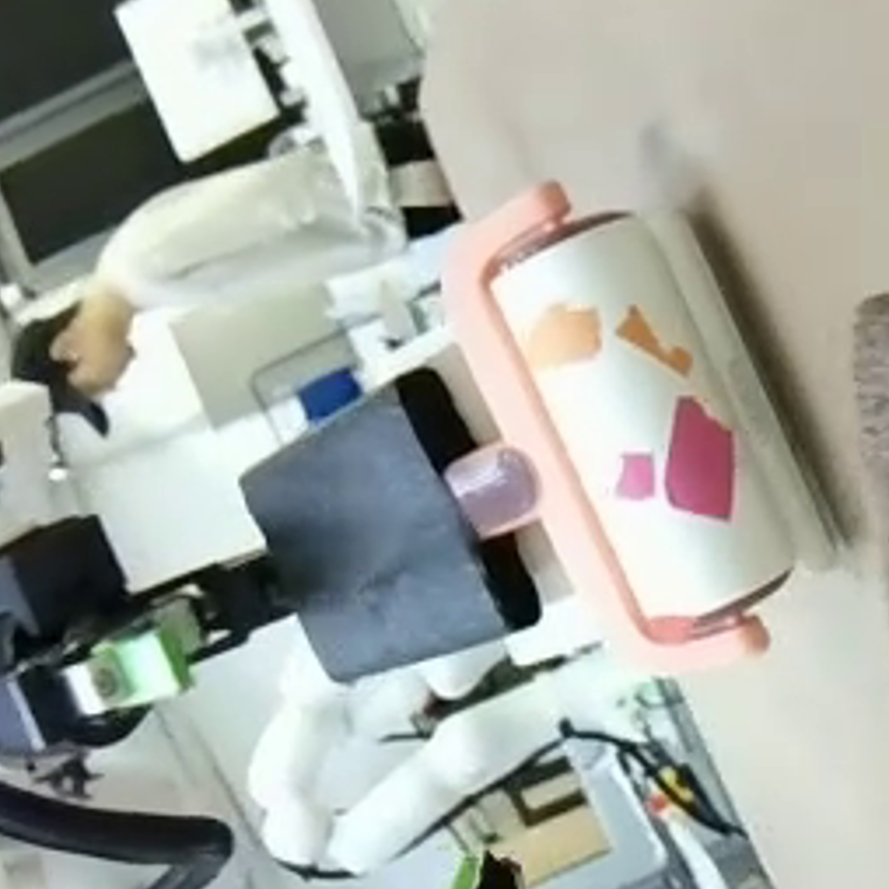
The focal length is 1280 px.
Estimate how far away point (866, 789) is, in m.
0.45
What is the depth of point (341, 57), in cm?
141.6
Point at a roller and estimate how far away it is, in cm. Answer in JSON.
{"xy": [617, 379], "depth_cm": 31.3}
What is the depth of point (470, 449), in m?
0.35
